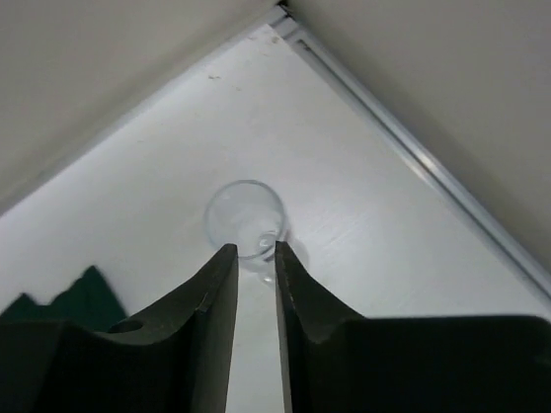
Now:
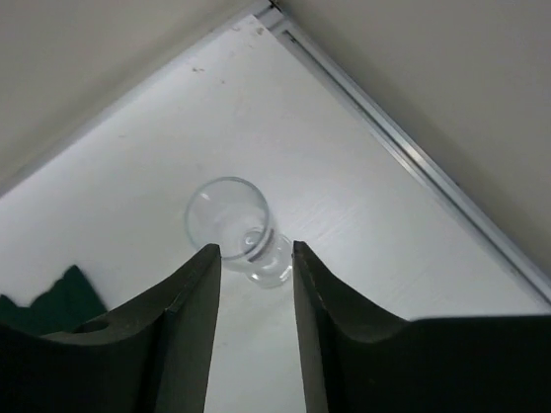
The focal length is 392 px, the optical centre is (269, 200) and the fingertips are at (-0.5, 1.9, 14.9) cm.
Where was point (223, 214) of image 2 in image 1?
[240, 216]
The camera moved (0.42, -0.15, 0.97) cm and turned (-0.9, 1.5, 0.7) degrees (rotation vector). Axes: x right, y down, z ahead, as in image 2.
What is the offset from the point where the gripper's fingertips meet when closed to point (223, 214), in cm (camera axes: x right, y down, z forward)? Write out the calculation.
Same point in image 1: (240, 216)
Lens distortion: small
With the camera's turn undone = (240, 216) rotated by (0.9, -1.5, -0.7) degrees = (230, 210)
Shift in x = 230 − 223 = 7 px, too small to triangulate
Estimated depth ≈ 26.7 cm
Right of the camera = (x − centre x) × depth / focal length = (223 − 269) × 26.7 / 392 = -3.1 cm
Down from the camera = (y − centre y) × depth / focal length = (214 − 200) × 26.7 / 392 = 1.0 cm
Offset = (right, down, depth) − fingertips = (-3.1, 1.0, 26.7) − (-0.5, 1.9, 14.9) = (-2.6, -0.9, 11.8) cm
Between the fingers? no
